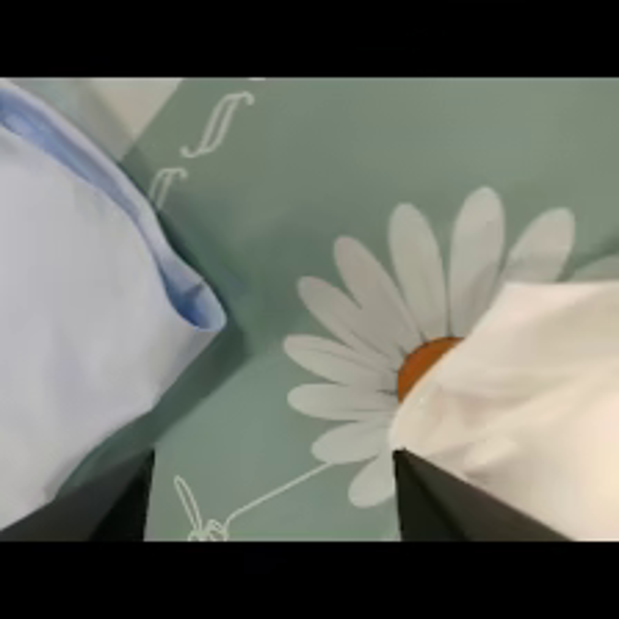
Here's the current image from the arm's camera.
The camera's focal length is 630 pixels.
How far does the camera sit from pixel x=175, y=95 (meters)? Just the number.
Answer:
0.220
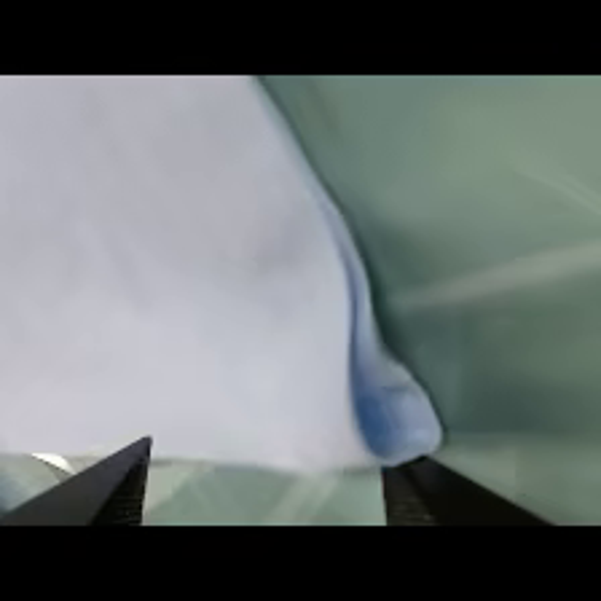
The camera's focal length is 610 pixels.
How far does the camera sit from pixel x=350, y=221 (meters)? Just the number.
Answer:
0.144
